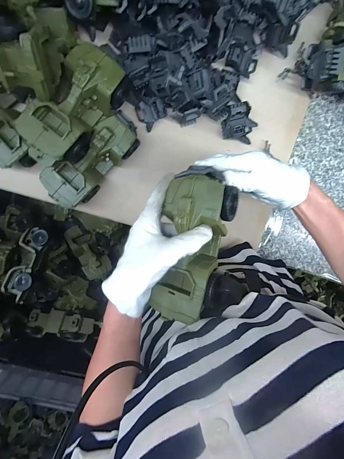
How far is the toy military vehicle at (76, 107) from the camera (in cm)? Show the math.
Edges: (115, 61), (39, 152)
Actual size ≈ 17.9 cm
Size in pixels = √((115 − 39)² + (152 − 61)²) = 119 px
Focal length ≈ 240 px
Depth = focal length × actual size / size in pixels = 240 × 17.9 / 119 = 36.1 cm
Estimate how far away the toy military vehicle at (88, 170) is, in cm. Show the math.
Edges: (50, 197), (135, 127)
Actual size ≈ 19.9 cm
Size in pixels = √((135 − 50)² + (197 − 127)²) = 110 px
Depth = focal length × actual size / size in pixels = 240 × 19.9 / 110 = 43.4 cm
